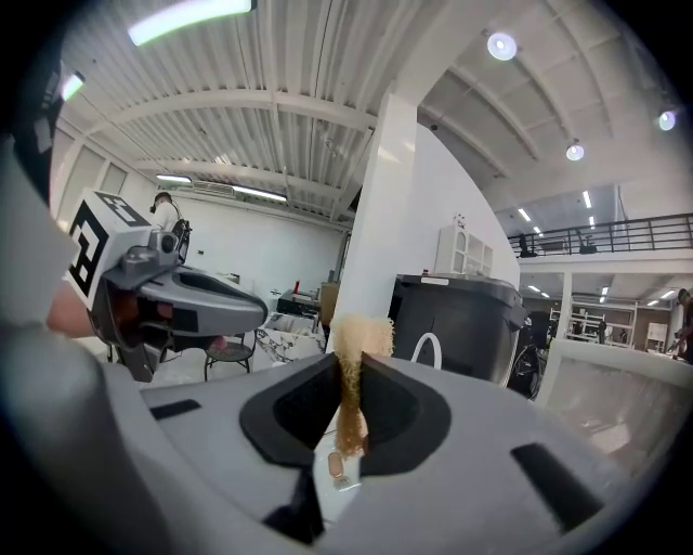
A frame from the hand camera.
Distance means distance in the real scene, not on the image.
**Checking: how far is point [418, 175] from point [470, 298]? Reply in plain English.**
About 213.5 cm, straight-line.

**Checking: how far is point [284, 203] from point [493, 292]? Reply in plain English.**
About 484.6 cm, straight-line.

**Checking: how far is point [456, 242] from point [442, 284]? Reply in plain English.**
About 171.6 cm, straight-line.

